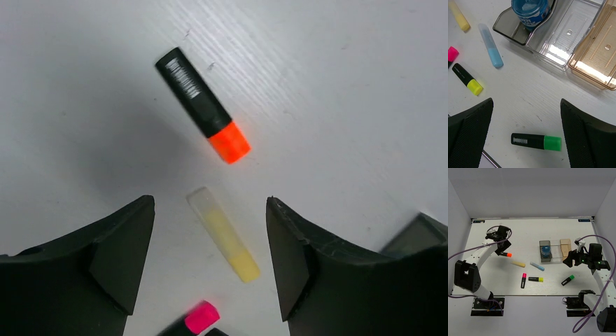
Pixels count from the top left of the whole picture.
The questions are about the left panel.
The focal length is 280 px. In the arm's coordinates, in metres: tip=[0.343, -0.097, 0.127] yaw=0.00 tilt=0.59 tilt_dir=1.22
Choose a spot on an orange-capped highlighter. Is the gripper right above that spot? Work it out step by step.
Orange-capped highlighter: at (203, 106)
Spot straight below the gripper: (186, 149)
Error right in the image ≈ 0.014 m
Error up in the image ≈ 0.041 m
Image right, in the arm's axes = (cos(yaw), sin(yaw)) = (cos(0.00), sin(0.00)) = (1.000, 0.000)
Image up, in the arm's axes = (-sin(yaw), cos(yaw)) = (0.000, 1.000)
Move = error right · image right + error up · image up = 0.014 · (1.000, 0.000) + 0.041 · (0.000, 1.000) = (0.014, 0.041) m
New position = tip + move = (0.343, -0.097) + (0.014, 0.041) = (0.357, -0.056) m
Length of the move = √(0.014² + 0.041²) = 0.043 m
Lined up (within 0.02 m)? 0.043 ≥ 0.02, so no
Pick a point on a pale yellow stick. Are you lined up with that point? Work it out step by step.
Pale yellow stick: at (224, 235)
Spot straight below the gripper: (186, 149)
Error right in the image ≈ 0.032 m
Error up in the image ≈ -0.088 m
Image right, in the arm's axes = (cos(yaw), sin(yaw)) = (cos(0.00), sin(0.00)) = (1.000, 0.000)
Image up, in the arm's axes = (-sin(yaw), cos(yaw)) = (0.000, 1.000)
Move = error right · image right + error up · image up = 0.032 · (1.000, 0.000) + (-0.088) · (0.000, 1.000) = (0.032, -0.088) m
New position = tip + move = (0.343, -0.097) + (0.032, -0.088) = (0.375, -0.185) m
Length of the move = √(0.032² + (-0.088)²) = 0.094 m
Lined up (within 0.02 m)? 0.094 ≥ 0.02, so no
